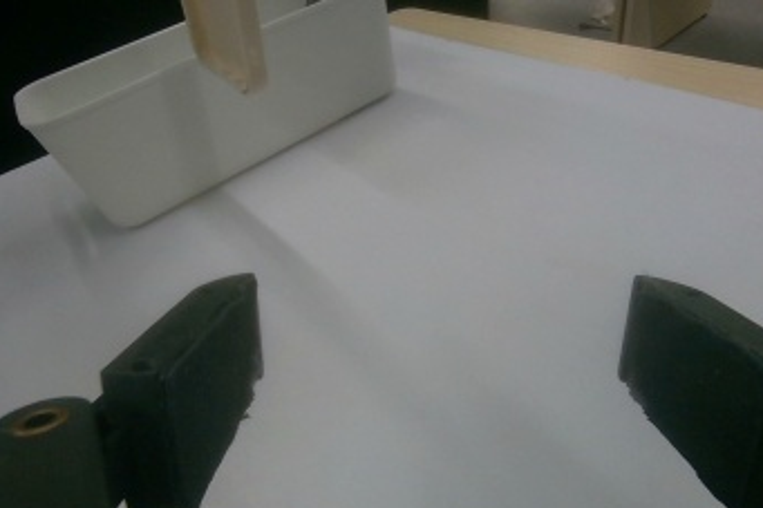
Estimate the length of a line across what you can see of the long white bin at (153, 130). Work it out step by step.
Actual size ≈ 26.1 cm
Edges: (62, 163), (389, 28)
Size in the image = √((389 - 62)² + (163 - 28)²) = 354 px
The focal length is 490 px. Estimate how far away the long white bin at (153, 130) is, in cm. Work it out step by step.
Depth = focal length · actual size / size in the image = 490 · 26.1 / 354 = 36.1 cm
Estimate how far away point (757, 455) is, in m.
0.07
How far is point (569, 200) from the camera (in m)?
0.29
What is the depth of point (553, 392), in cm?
20.7
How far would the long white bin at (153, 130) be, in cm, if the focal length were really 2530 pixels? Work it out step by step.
Depth = focal length · actual size / size in the image = 2530 · 26.1 / 354 = 186.5 cm
